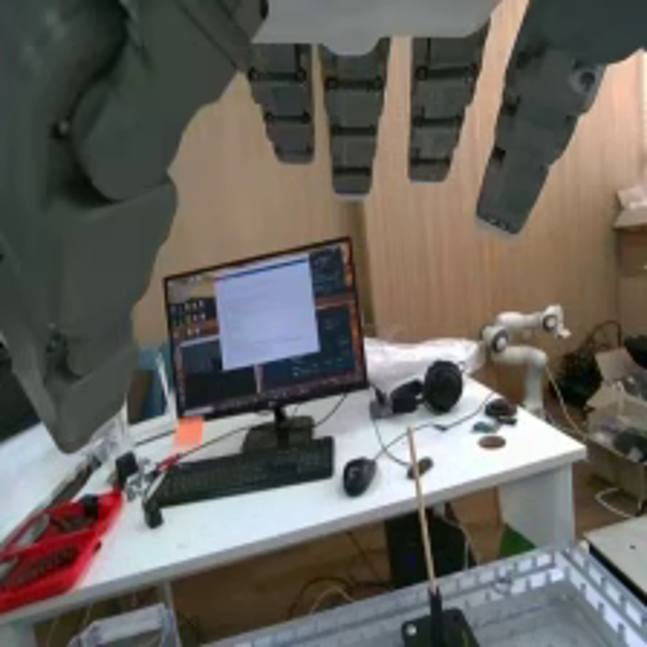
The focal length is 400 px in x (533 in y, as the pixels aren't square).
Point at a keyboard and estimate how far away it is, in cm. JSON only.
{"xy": [261, 469], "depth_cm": 95.1}
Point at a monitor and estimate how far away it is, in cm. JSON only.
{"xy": [275, 330], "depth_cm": 110.2}
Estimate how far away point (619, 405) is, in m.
2.034
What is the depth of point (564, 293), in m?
2.926
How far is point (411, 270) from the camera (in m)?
2.714
